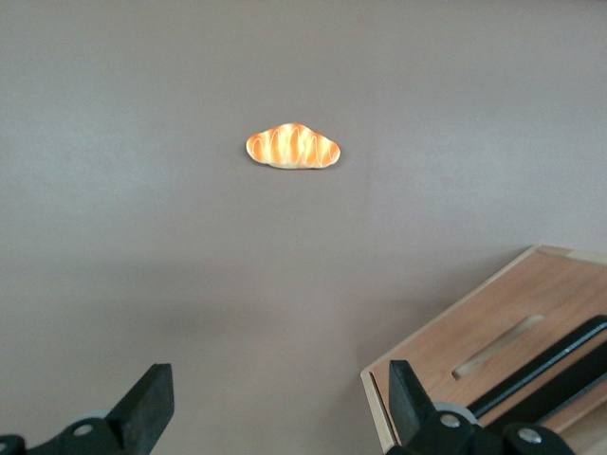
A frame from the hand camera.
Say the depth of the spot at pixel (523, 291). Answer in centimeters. 46.8
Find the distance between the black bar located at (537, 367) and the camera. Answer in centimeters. 31.6
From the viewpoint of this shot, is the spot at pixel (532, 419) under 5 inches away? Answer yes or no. No
